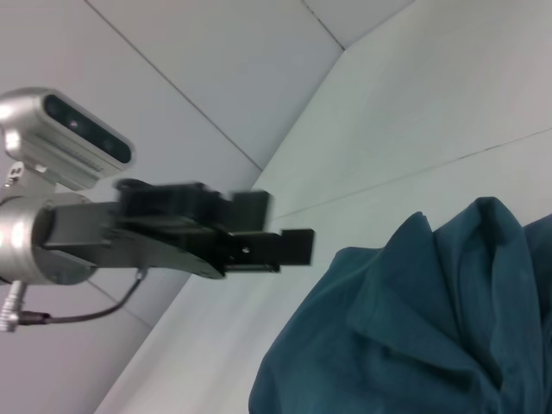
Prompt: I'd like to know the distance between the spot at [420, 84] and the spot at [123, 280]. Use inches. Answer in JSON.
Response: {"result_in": 24.2}

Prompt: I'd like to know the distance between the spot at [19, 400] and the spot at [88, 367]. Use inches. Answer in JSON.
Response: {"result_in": 4.5}

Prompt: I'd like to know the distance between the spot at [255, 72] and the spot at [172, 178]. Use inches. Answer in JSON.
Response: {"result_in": 12.4}

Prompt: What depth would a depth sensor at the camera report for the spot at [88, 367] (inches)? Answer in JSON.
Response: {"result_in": 36.0}

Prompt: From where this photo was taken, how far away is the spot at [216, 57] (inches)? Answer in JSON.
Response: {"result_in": 43.9}

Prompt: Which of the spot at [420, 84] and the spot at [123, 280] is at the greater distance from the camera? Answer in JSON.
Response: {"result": "spot at [123, 280]"}

